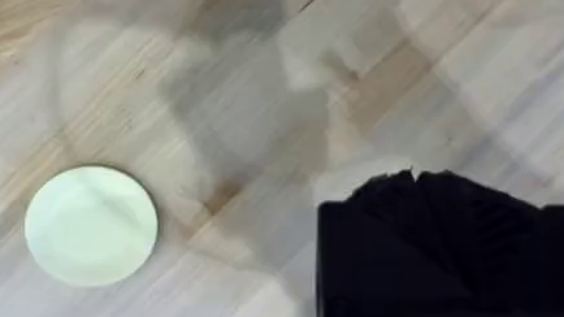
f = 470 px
Q: Of pixel [378, 233] and pixel [235, 205], which lies nearer to the camera?
A: pixel [378, 233]
Q: Let me know the depth of pixel [380, 146]. Answer in mm. Number only.
A: 495
Q: how far pixel [298, 237] from pixel [237, 103]
Answer in mm. Number only.
A: 153
